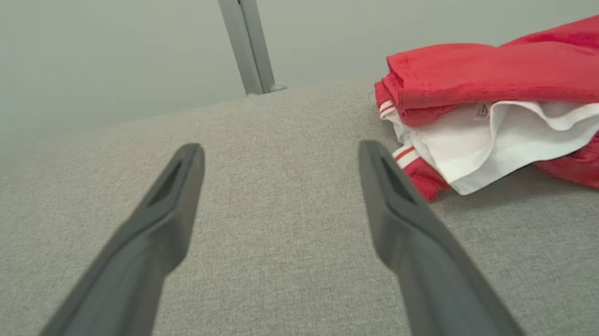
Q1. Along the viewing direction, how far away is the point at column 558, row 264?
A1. Close to 24.0 cm.

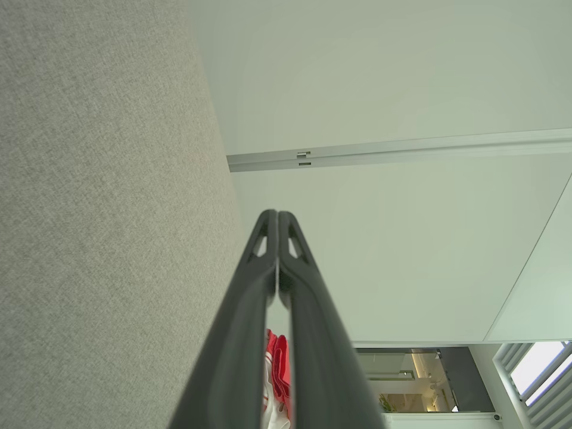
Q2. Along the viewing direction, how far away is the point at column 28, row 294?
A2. Close to 12.1 cm.

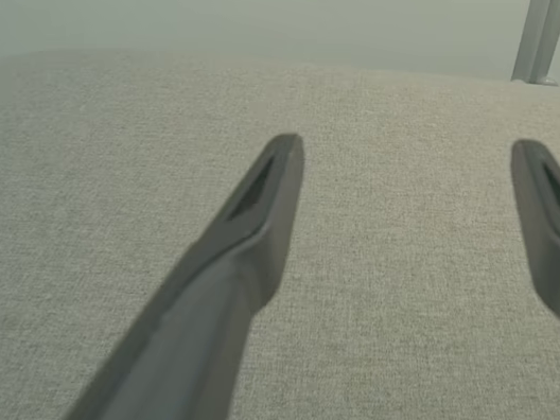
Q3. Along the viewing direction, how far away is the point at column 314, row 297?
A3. Close to 26.6 cm.

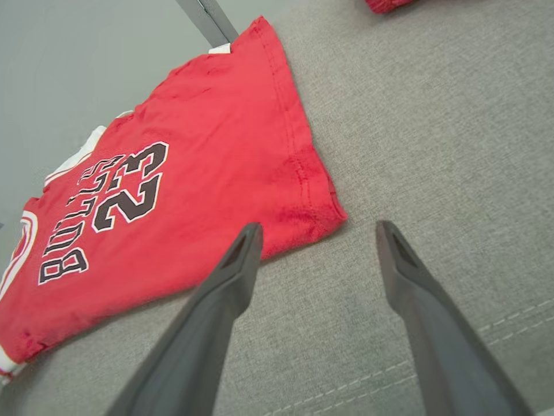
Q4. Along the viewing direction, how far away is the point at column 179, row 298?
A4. Close to 19.1 cm.

